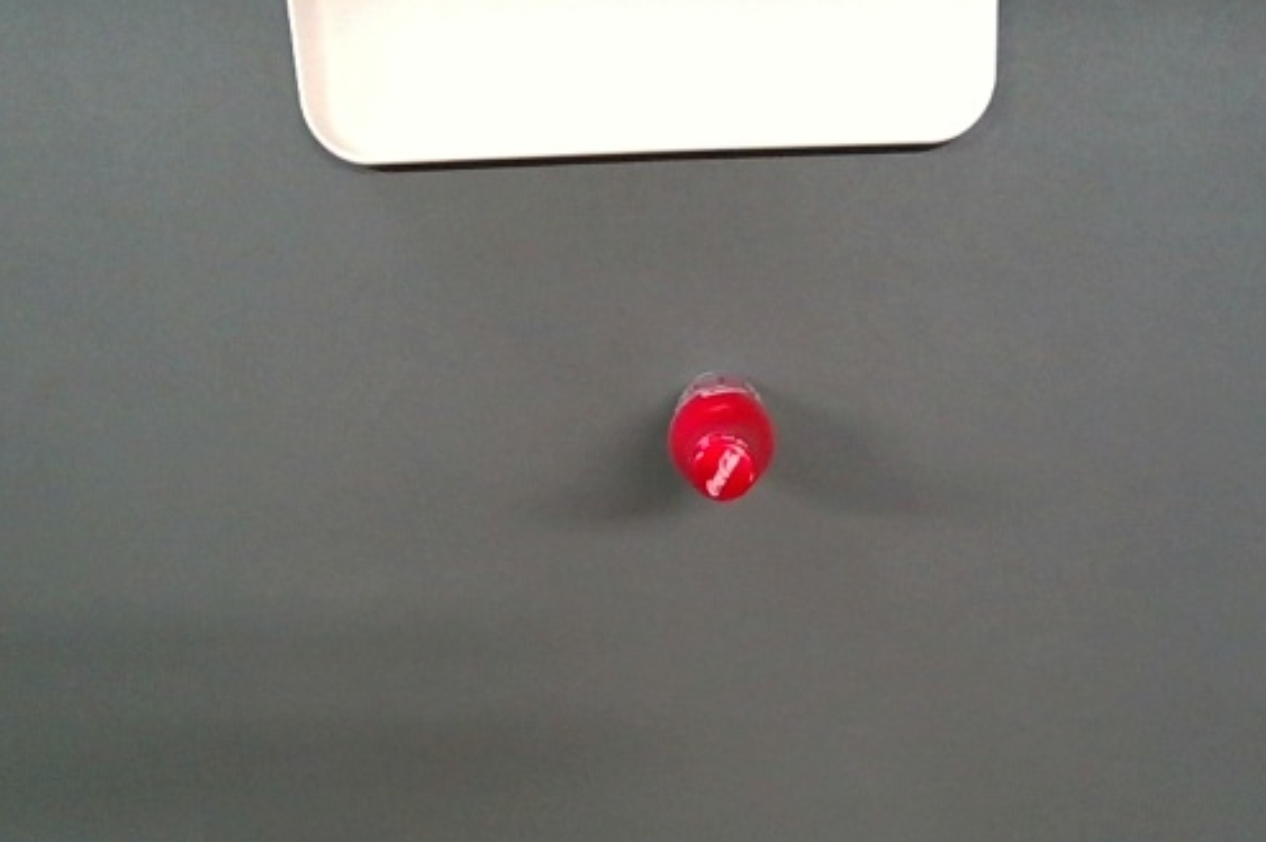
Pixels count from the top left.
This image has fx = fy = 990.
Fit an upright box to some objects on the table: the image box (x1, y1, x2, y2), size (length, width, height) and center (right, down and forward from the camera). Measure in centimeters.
red bottle: [670, 375, 776, 501]; [4.5, 4.1, 16.4]; [4.5, 0.2, 50.9] cm

